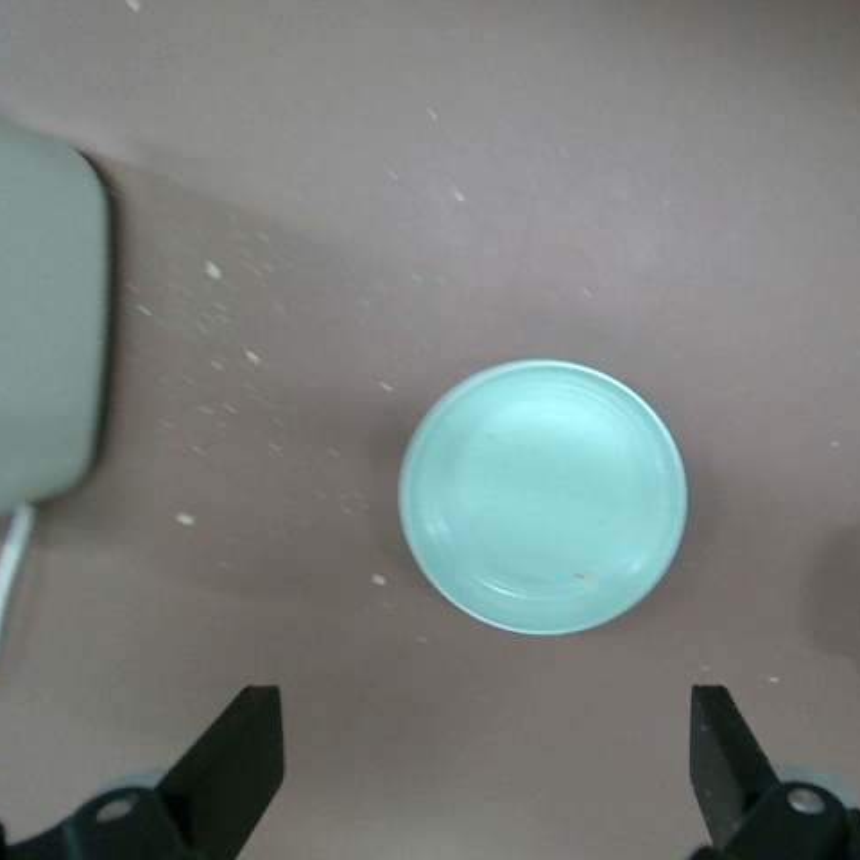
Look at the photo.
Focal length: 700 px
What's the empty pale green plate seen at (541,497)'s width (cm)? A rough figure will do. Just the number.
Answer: 20
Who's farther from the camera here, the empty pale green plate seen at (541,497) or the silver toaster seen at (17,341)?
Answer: empty pale green plate
